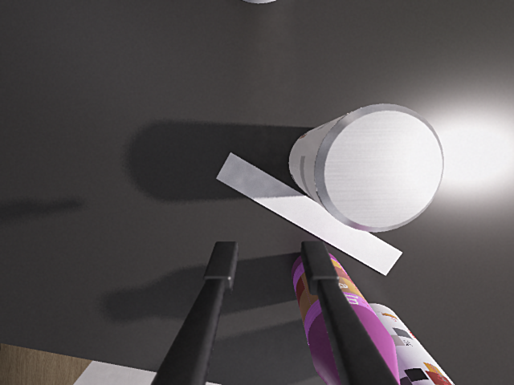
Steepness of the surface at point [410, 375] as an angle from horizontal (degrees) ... 90
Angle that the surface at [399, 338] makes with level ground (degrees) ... 90
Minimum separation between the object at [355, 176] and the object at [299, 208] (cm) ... 0.4
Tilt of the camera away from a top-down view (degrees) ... 9
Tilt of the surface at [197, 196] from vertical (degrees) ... 90
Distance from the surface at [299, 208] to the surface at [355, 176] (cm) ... 12.6
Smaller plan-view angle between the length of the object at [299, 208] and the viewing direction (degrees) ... 65
